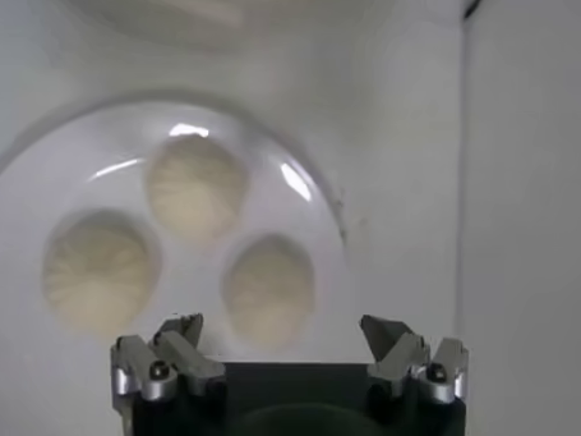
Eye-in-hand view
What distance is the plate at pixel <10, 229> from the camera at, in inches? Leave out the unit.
11.9
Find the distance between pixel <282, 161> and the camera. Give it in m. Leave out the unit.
0.391
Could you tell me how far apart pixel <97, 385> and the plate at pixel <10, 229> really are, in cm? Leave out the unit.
13.7
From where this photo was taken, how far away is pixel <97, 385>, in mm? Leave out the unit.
320
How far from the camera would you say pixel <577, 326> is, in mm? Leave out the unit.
361
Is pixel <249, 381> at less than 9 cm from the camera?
Nope.
